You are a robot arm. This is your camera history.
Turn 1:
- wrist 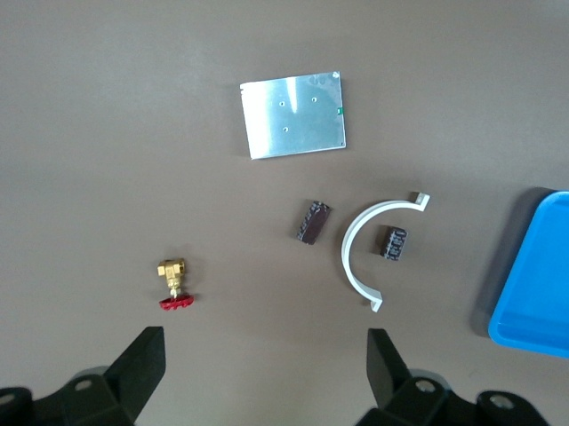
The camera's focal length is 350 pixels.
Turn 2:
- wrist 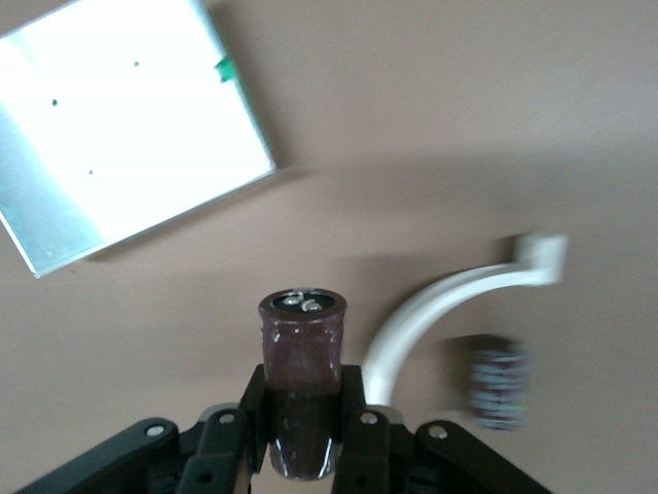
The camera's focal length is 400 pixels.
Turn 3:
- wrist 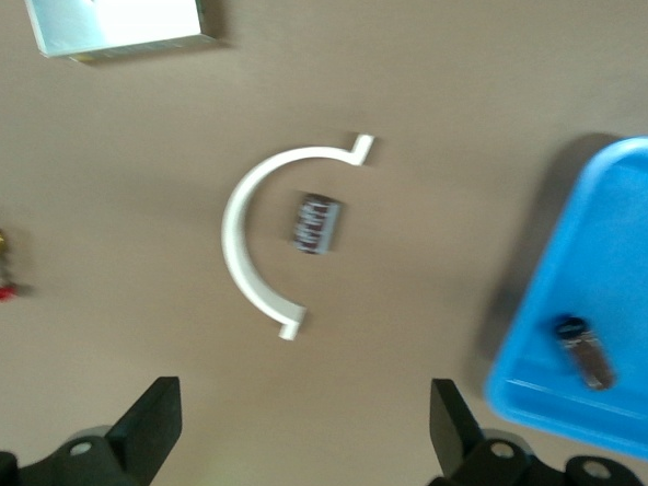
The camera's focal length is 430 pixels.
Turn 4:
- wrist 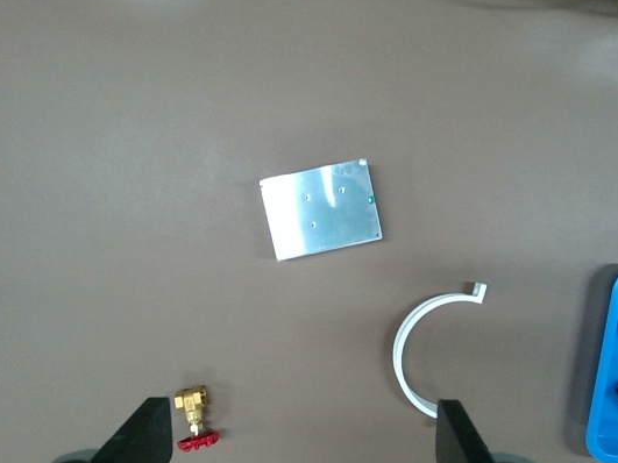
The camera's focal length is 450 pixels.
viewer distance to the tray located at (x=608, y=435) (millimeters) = 570
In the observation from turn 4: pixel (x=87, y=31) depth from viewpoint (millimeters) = 584
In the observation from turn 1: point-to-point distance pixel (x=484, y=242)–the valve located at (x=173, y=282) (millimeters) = 493
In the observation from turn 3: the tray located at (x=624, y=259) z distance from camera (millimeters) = 350
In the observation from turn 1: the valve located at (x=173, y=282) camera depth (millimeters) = 531
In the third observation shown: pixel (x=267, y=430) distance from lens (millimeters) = 468
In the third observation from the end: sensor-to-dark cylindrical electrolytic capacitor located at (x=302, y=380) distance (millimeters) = 126
